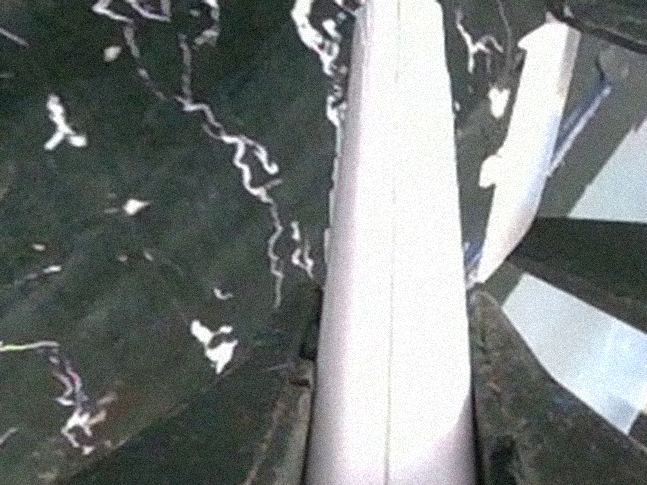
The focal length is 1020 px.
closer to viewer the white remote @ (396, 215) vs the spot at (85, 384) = The white remote @ (396, 215)
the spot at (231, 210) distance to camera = 0.291 m
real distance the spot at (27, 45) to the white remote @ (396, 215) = 0.118 m
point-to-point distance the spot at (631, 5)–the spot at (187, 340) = 0.171 m
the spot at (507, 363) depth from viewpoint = 0.112 m
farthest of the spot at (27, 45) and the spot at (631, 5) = The spot at (27, 45)
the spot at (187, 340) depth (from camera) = 0.301 m
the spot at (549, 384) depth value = 0.105 m
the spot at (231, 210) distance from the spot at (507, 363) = 0.187 m
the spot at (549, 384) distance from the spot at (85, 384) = 0.190 m
